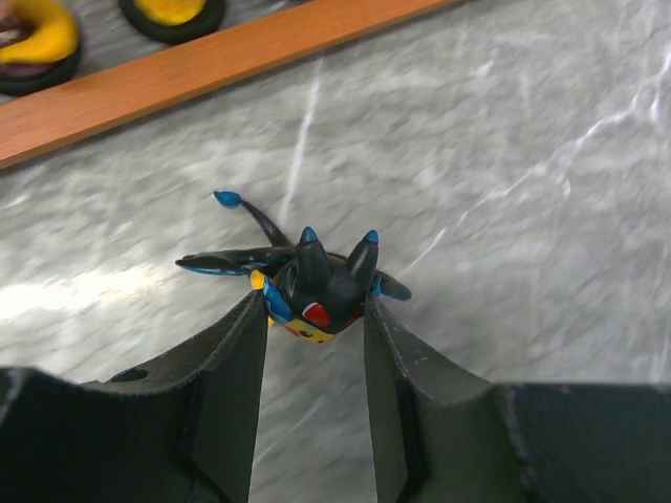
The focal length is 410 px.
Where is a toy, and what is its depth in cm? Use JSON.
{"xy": [316, 288], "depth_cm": 13.8}
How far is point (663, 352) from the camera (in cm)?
23.6
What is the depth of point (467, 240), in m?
0.219
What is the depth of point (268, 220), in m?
0.196
